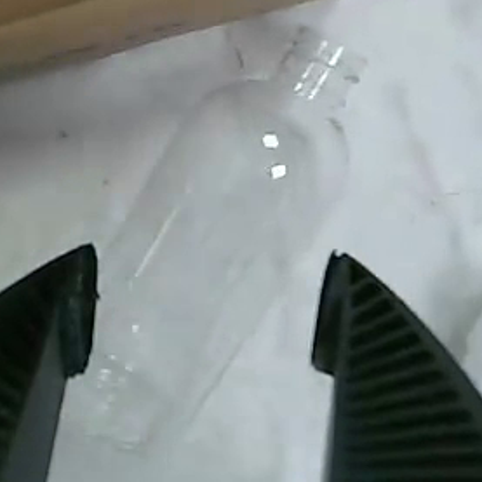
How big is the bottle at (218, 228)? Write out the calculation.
Real size ≈ 13.0 cm
Edge pixels: (89, 432), (335, 46)
Size in the image = √((335 − 89)² + (432 − 46)²) = 458 px
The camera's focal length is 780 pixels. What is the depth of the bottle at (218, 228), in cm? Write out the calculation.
Depth = focal length × real size / size in the image = 780 × 13.0 / 458 = 22.1 cm
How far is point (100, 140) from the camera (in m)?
0.224
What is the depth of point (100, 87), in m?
0.223
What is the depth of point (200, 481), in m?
0.224
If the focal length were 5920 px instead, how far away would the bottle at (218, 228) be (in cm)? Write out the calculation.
Depth = focal length × real size / size in the image = 5920 × 13.0 / 458 = 168.0 cm
